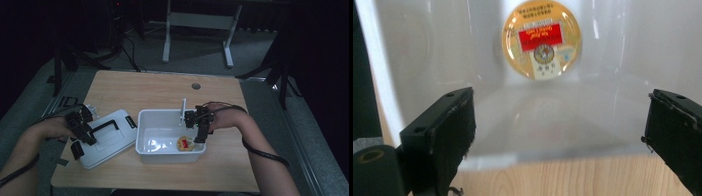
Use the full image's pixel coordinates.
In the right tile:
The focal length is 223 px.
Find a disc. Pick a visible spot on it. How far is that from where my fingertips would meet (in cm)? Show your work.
Where the fingertips would meet: at (556, 103), depth ≈ 11.2 cm
Disc: at (542, 38), depth ≈ 20.3 cm
Ahead = object depth - fingertip depth = 20.3 - 11.2 = 9.1 cm
Right of the fingertips ≈ -0.5 cm
Down from the fingertips ≈ -5.4 cm
Straight-line distance = √(ahead² + right² + down²) = √(9.1² + (-0.5)² + (-5.4)²) = 10.6 cm
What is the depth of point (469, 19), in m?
0.209
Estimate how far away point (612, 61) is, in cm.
23.0
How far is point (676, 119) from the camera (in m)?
0.080
